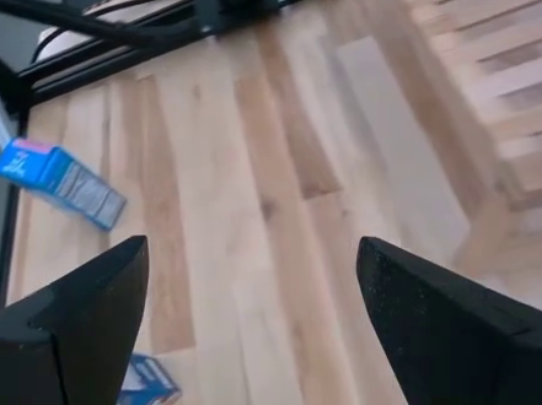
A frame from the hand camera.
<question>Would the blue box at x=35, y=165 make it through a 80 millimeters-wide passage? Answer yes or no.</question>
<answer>yes</answer>
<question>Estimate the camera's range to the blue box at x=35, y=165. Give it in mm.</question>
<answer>around 373 millimeters</answer>
